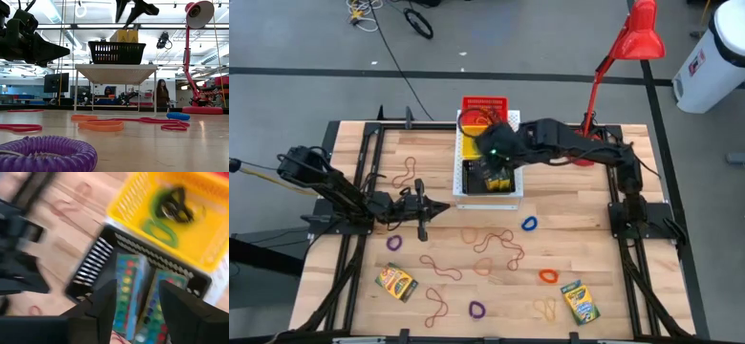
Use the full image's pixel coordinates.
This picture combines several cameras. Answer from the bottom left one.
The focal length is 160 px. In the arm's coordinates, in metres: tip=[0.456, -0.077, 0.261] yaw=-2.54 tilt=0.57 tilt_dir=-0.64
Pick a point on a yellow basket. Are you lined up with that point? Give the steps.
Yellow basket: pixel (184, 215)
Going straight down, the gripper lands at: (144, 286)
Offset right in the picture ≈ 0.055 m
Offset up in the picture ≈ 0.107 m
Picture right, in the arm's axes = (cos(yaw), sin(yaw)) = (cos(-2.54), sin(-2.54)) = (-0.824, -0.566)
Picture up, in the arm's axes = (-sin(yaw), cos(yaw)) = (0.566, -0.824)
Move = offset right · picture right + offset up · picture up = 0.055 · (-0.824, -0.566) + 0.107 · (0.566, -0.824) = (0.015, -0.119) m
Goal = tip + move = (0.456, -0.077) + (0.015, -0.119) = (0.471, -0.196) m
Length of the move = √(0.015² + (-0.119)²) = 0.120 m
Lined up (within 0.02 m)? 0.120 ≥ 0.02, so no
